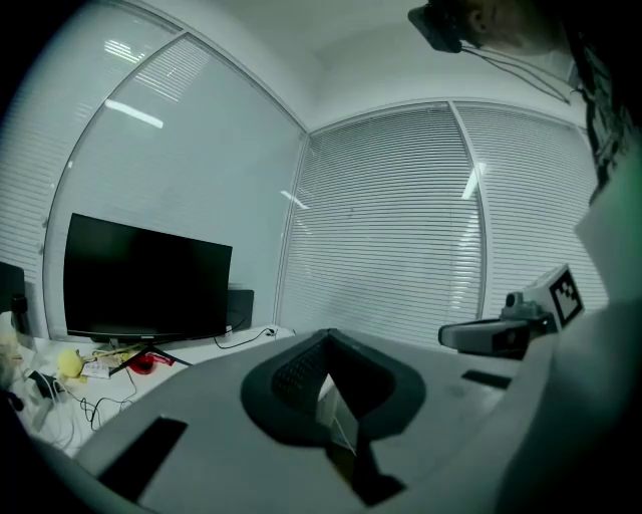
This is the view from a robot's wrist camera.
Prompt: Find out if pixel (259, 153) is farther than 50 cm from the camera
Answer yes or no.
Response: yes

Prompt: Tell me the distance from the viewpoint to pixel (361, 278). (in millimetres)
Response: about 819 mm

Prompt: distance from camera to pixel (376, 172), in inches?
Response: about 35.0 in

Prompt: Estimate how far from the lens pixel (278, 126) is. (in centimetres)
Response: about 95.1 cm

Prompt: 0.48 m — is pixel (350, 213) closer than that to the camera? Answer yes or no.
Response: no

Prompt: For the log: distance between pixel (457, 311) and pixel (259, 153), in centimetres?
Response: about 147.3 cm

